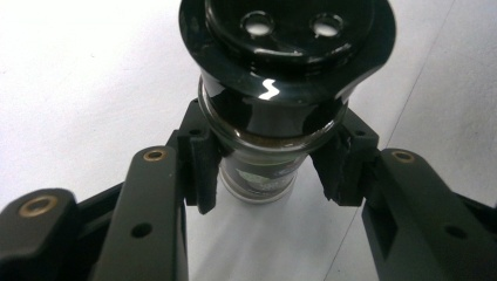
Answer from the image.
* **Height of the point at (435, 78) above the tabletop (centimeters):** 0.0
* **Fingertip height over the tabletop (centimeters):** 4.1
